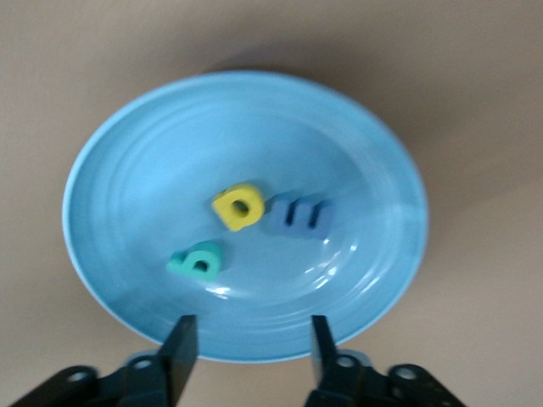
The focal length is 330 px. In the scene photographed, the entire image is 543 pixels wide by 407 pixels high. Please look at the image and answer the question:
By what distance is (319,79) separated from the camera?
16.3cm

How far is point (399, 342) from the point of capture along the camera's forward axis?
0.881 ft

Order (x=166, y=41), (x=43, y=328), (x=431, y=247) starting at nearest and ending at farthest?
1. (x=166, y=41)
2. (x=431, y=247)
3. (x=43, y=328)

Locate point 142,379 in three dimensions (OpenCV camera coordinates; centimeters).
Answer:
(-4.2, 5.5, 10.3)

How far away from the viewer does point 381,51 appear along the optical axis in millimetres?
158

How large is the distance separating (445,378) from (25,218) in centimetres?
35.5

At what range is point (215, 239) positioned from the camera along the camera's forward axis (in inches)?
7.93

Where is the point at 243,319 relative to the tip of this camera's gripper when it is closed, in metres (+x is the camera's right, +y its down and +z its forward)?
(-0.011, 0.018, 0.069)

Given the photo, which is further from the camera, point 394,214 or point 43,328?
point 43,328

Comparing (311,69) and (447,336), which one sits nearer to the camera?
(311,69)

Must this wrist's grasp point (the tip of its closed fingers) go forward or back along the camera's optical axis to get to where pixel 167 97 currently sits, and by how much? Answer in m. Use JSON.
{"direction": "back", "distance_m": 0.022}

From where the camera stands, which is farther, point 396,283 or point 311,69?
point 396,283

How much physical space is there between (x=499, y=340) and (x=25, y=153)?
0.365 metres

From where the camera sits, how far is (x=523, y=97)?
172mm

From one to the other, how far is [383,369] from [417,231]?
16.7cm

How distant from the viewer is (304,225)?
0.194 m

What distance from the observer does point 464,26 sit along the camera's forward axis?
154mm

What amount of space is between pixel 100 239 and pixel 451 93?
8.17 inches

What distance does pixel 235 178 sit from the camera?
0.597 feet

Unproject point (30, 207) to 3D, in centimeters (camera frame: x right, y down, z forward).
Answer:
(-14.4, 0.0, 19.2)

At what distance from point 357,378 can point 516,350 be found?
262mm

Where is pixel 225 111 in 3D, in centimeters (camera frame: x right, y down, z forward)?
(-2.3, -4.6, 15.6)

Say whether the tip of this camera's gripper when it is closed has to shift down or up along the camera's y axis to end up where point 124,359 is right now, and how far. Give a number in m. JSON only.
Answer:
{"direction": "down", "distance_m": 0.061}

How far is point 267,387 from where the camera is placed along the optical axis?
0.292m

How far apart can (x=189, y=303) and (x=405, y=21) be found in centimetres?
20.7

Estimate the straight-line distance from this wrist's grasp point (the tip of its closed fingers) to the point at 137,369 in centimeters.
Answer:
6.5

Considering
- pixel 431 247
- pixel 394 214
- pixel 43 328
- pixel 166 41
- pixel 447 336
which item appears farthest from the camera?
pixel 447 336
